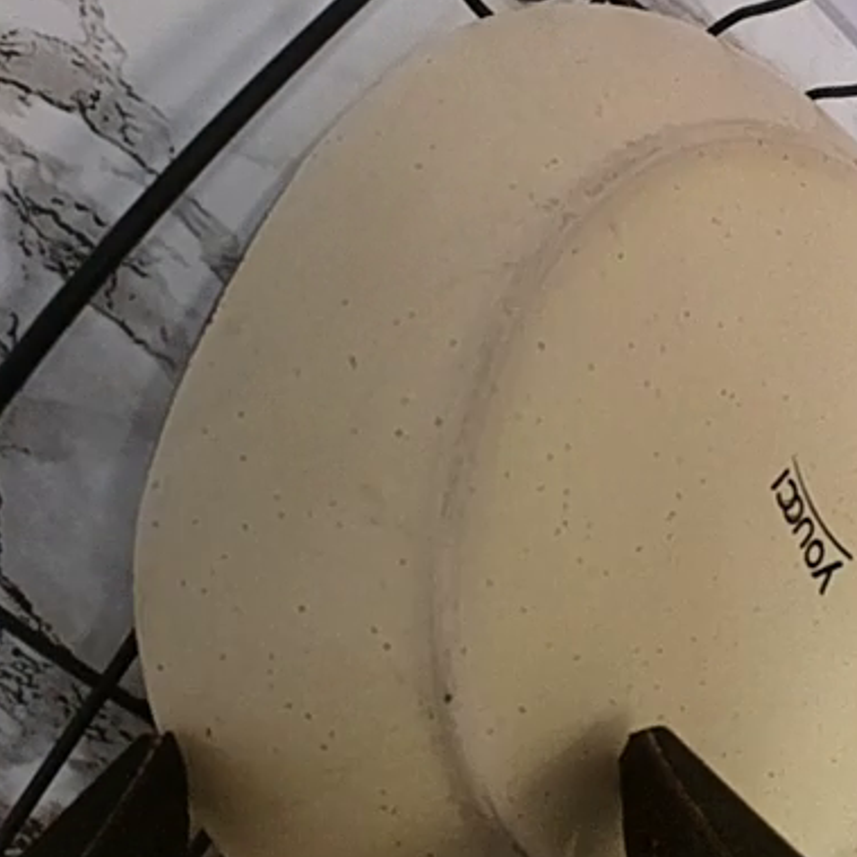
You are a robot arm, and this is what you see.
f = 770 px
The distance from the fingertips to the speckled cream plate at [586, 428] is 5.2cm.
